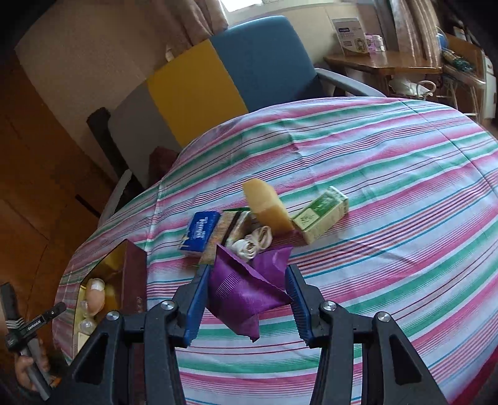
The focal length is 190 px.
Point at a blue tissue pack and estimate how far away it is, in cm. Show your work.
Location: (198, 232)
Edge pixels: (189, 251), (209, 210)
Apparent span = √((209 - 189)² + (251 - 210)²) = 46 px
Actual span ≈ 7.1 cm
Distance = focal length · actual span / apparent span = 190 · 7.1 / 46 = 29.3 cm
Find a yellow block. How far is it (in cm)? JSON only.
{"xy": [268, 202], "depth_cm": 22.2}
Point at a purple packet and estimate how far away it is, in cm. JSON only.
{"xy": [240, 293], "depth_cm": 10.2}
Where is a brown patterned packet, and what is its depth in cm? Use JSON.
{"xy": [230, 231], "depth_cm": 25.4}
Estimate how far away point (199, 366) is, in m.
0.177
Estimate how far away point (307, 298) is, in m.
0.083
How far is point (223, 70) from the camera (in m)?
0.649
